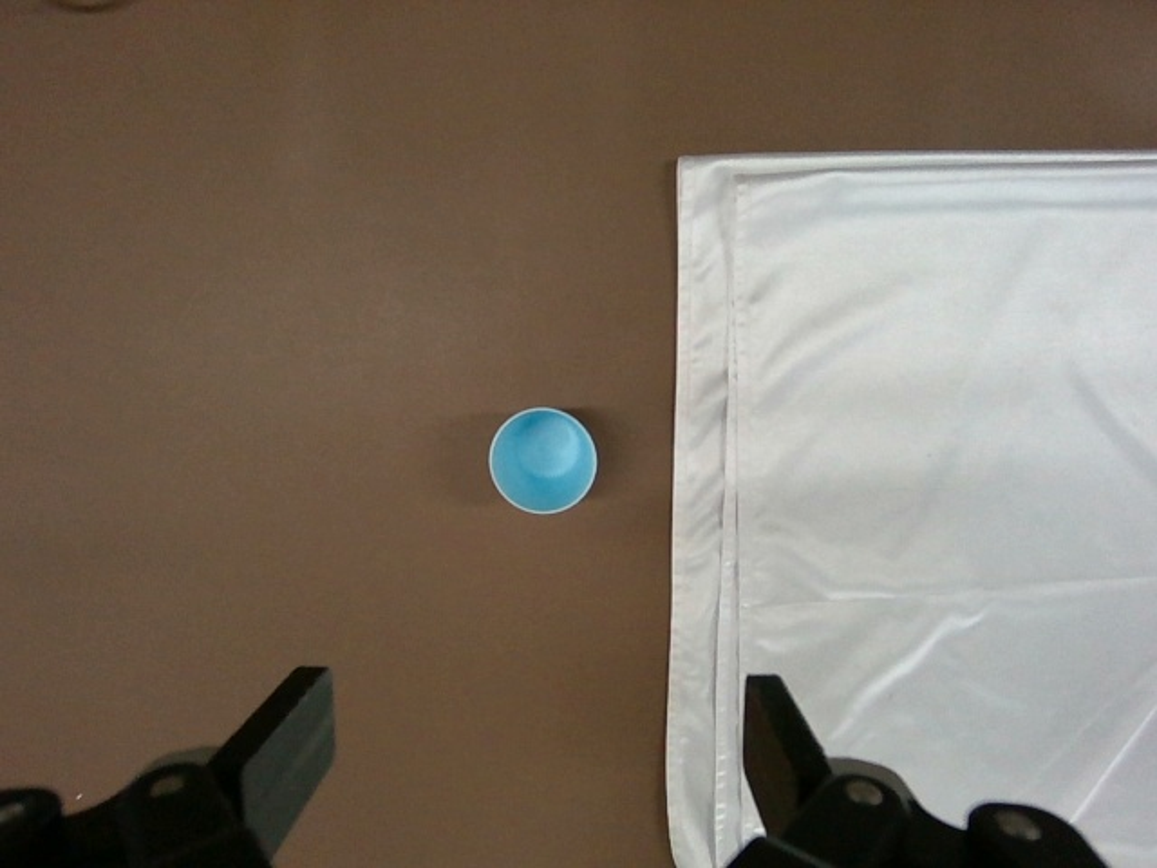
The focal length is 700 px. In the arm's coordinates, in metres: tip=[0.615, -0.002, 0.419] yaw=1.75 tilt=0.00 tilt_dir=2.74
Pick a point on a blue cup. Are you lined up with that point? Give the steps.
Blue cup: pixel (545, 460)
Going straight down, the gripper lands at: (571, 477)
Gap right in the picture ~ -0.021 m
Gap up in the picture ~ 0.011 m
Picture right, in the arm's axes = (cos(yaw), sin(yaw)) = (cos(1.75), sin(1.75)) = (-0.178, 0.984)
Picture up, in the arm's axes = (-sin(yaw), cos(yaw)) = (-0.984, -0.178)
Move = gap right * picture right + gap up * picture up = -0.021 * (-0.178, 0.984) + 0.011 * (-0.984, -0.178) = (-0.007, -0.023) m
Goal = tip + move = (0.615, -0.002) + (-0.007, -0.023) = (0.608, -0.025) m
Distance to move = sqrt((-0.007)**2 + (-0.023)**2) = 0.024 m
Lined up (within 0.02 m)? 0.024 >= 0.02, so no
